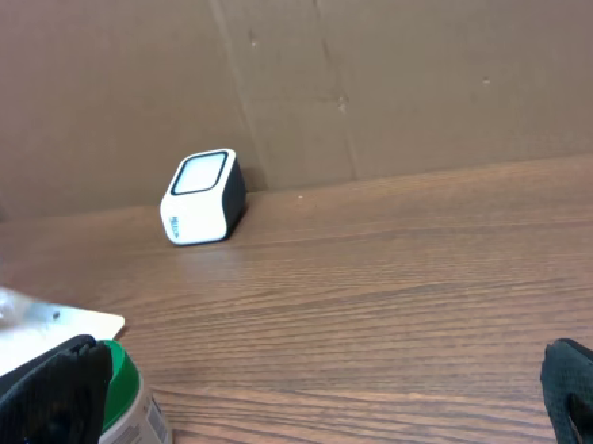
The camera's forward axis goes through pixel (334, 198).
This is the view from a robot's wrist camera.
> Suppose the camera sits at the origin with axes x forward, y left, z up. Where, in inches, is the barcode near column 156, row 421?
[11.4, 4.6, -5.8]
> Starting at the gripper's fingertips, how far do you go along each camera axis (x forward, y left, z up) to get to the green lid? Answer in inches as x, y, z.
[6.6, 5.0, -3.2]
